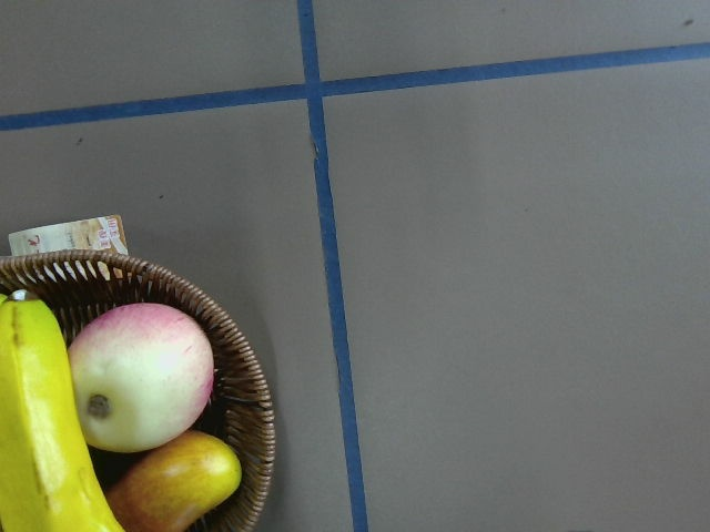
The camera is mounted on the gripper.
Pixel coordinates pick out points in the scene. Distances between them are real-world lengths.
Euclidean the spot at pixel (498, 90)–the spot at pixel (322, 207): 0.143 m.
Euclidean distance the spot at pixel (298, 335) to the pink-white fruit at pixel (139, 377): 0.109 m.
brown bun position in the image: No brown bun visible.
